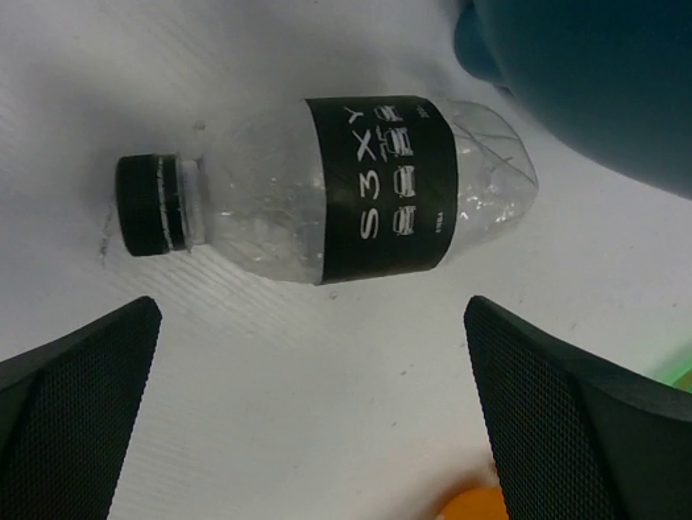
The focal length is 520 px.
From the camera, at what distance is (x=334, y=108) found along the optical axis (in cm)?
15.9

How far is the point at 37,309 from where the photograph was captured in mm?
182

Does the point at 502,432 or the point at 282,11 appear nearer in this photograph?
the point at 502,432

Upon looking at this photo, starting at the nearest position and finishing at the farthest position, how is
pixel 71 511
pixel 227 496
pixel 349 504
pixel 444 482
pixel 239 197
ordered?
pixel 71 511
pixel 239 197
pixel 227 496
pixel 349 504
pixel 444 482

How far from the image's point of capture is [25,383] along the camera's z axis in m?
0.089

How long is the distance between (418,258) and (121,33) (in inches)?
4.78

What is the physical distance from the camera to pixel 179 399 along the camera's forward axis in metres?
0.219

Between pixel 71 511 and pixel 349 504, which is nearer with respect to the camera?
pixel 71 511

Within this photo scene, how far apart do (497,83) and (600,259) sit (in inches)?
5.26

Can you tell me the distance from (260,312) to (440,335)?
99 mm

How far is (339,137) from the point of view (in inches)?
6.02

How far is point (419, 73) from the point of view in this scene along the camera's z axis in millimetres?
210

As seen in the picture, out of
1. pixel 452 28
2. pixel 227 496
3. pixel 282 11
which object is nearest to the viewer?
pixel 282 11

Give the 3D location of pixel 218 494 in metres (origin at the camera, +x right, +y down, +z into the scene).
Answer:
(-0.061, 0.112, 0.246)

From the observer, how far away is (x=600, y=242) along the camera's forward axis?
0.953ft

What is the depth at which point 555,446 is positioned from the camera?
93mm

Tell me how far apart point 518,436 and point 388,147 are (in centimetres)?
8.7

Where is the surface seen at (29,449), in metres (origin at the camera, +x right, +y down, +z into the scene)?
(-0.056, 0.034, 0.089)

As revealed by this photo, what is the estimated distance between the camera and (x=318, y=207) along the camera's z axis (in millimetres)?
153

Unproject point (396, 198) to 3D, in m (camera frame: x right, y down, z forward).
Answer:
(0.015, -0.019, 0.156)

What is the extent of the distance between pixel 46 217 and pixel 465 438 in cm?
24.8

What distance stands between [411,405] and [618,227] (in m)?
0.154

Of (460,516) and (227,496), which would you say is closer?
(227,496)
